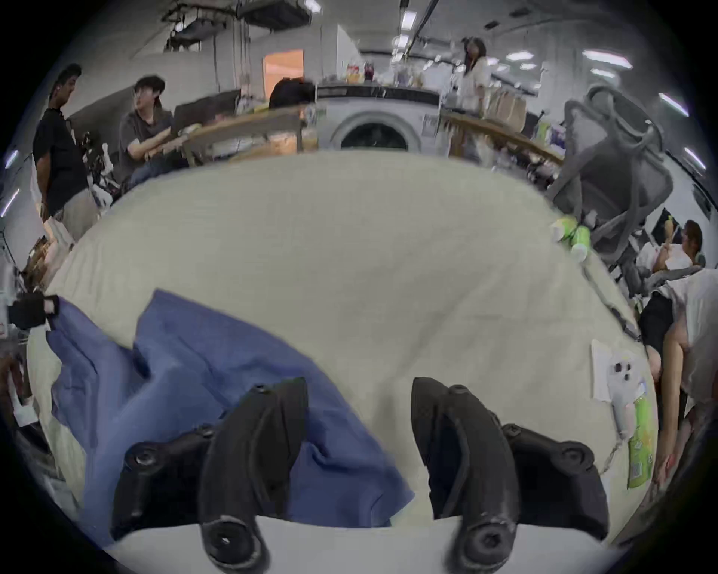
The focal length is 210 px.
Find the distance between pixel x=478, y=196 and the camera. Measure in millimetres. 414 mm
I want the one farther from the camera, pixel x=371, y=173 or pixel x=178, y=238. pixel x=371, y=173
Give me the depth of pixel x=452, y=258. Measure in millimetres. 259 mm
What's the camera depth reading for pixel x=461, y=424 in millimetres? 60 mm
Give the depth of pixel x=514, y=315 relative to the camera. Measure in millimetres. 200 mm
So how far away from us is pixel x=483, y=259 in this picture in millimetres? 261 mm
